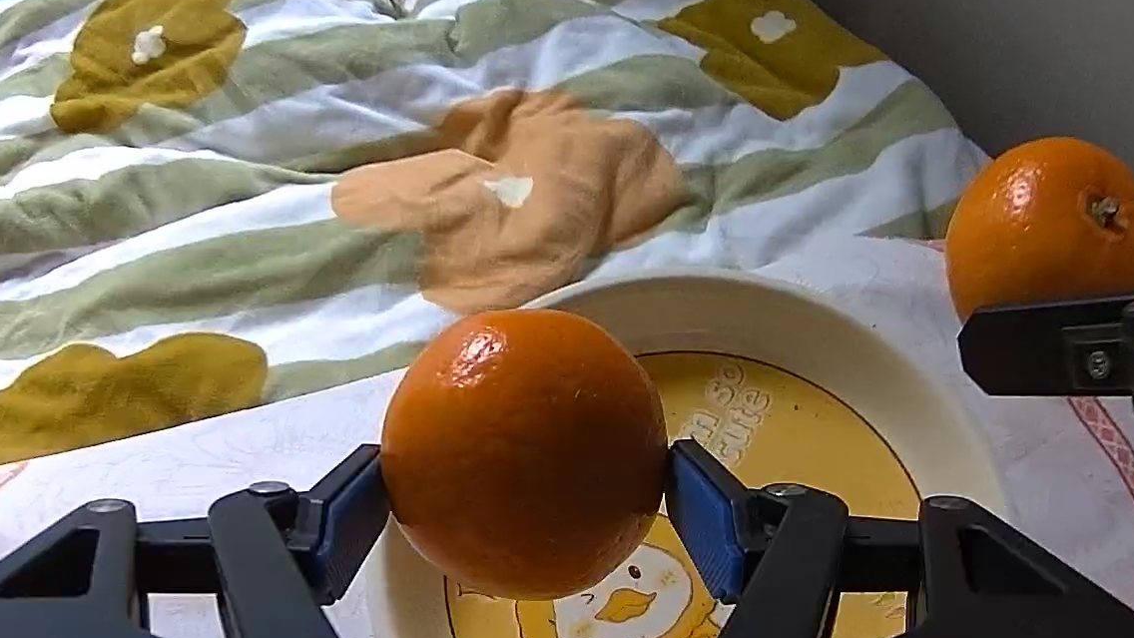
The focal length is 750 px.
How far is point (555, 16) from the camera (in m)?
0.728
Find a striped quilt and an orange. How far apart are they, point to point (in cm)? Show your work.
Striped quilt: pixel (222, 180), depth ≈ 63.2 cm
Orange: pixel (521, 436), depth ≈ 12.5 cm
Difference across the image ≈ 30.4 cm
Depth difference = 63.2 − 12.5 = 50.7 cm
Total distance = √(difference across the image² + depth difference²) = √(30.4² + 50.7²) = 59.1 cm
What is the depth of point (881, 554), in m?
0.090
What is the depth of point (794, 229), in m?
0.567
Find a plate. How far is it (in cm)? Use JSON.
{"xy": [766, 373], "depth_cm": 26.6}
